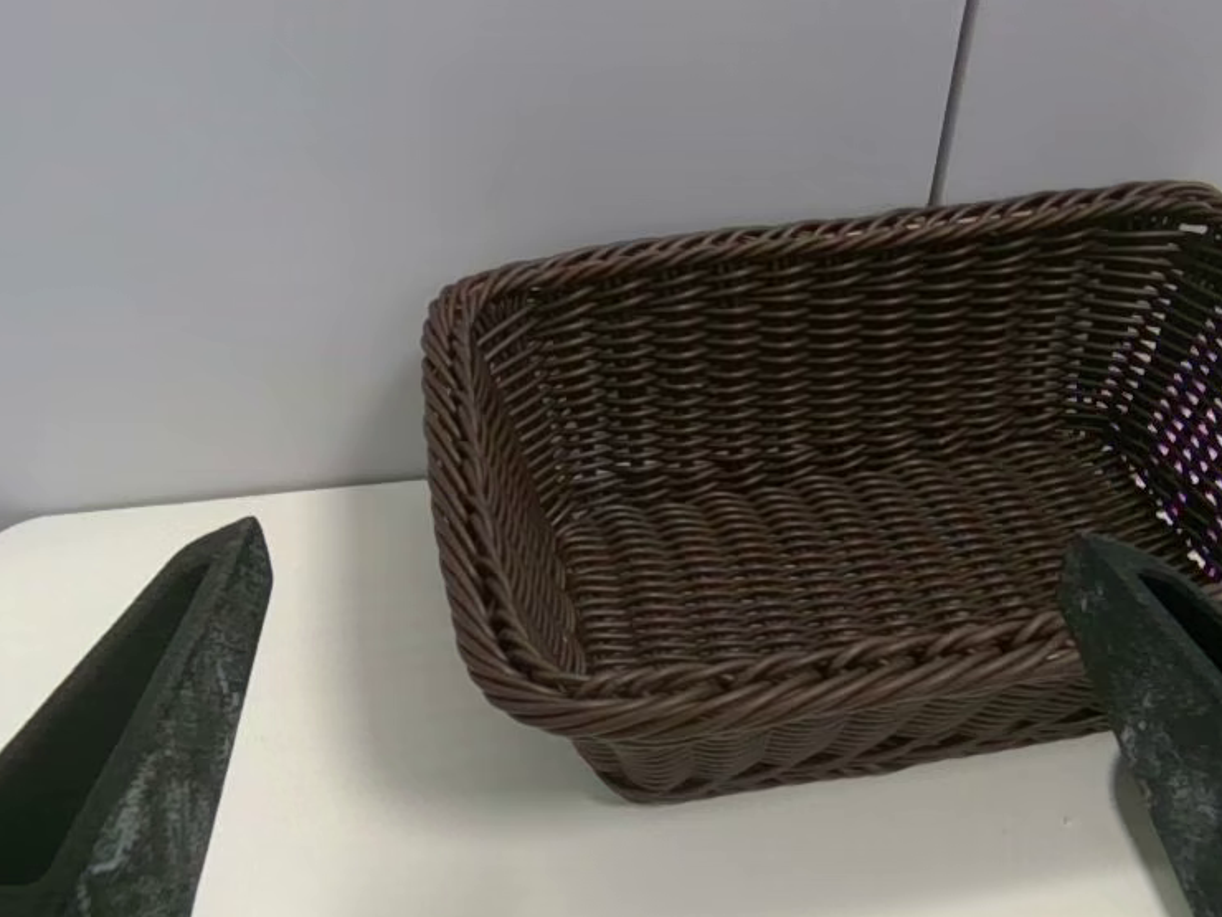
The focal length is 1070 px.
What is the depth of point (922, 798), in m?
0.338
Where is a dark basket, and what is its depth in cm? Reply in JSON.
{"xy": [927, 488], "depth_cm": 41.7}
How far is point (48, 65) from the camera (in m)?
0.329
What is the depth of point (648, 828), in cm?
33.8
